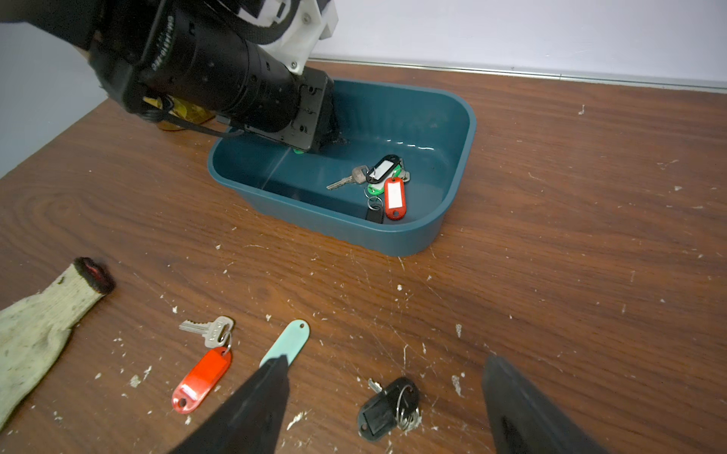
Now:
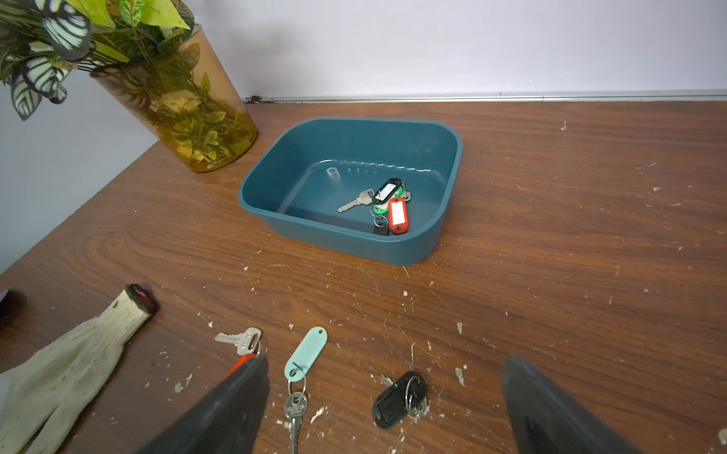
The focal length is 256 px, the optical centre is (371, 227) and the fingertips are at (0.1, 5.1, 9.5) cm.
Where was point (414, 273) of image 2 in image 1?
[410, 265]
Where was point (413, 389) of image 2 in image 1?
[405, 399]
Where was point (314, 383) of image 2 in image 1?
[293, 384]
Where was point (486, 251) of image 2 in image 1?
[491, 245]
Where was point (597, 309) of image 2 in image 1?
[609, 318]
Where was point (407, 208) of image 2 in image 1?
[405, 190]
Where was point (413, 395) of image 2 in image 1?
[405, 405]
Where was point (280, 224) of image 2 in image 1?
[258, 200]
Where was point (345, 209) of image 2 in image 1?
[334, 187]
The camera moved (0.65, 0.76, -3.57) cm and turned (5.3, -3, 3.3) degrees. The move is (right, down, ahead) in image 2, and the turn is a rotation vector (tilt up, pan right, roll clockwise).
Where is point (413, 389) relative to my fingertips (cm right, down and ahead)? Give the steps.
In image 1: (405, 399)
Lens distortion: small
With the camera's turn undone = (405, 399) rotated by (-5.3, 3, -3.3) degrees = (433, 435)
Disparity in y = 435 − 389 = 46 px
Pixels from centre = 435 − 227 = 208 px
Depth = (focal length × move down − pixels from centre × move ahead) ÷ disparity = (256 × 0.76 − 208 × (-3.57)) ÷ 46 = (194.56 − (-742.56)) ÷ 46 = 937.12 ÷ 46 = 20.4 cm
Right of the camera ≈ 3.3 cm
Down from the camera ≈ 12.1 cm
From the fingertips = (right, down, depth) − fingertips = (3.3, 12.1, 20.4) − (0.1, 5.1, 9.5) = (3.2, 7.0, 10.9) cm
Between the fingers? no
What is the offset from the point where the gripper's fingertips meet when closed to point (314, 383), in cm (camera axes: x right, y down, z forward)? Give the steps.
In image 1: (293, 384)
Lens distortion: small
With the camera's turn undone = (293, 384) rotated by (-5.3, 3, -3.3) degrees = (313, 420)
Disparity in y = 420 − 383 = 37 px
Pixels from centre = 420 − 227 = 193 px
Depth = (focal length × move down − pixels from centre × move ahead) ÷ disparity = (256 × 0.76 − 193 × (-3.57)) ÷ 37 = (194.56 − (-689.01)) ÷ 37 = 883.57 ÷ 37 = 23.9 cm
Right of the camera ≈ -5.4 cm
Down from the camera ≈ 13.6 cm
From the fingertips = (right, down, depth) − fingertips = (-5.4, 13.6, 23.9) − (0.1, 5.1, 9.5) = (-5.5, 8.5, 14.4) cm
Between the fingers? no
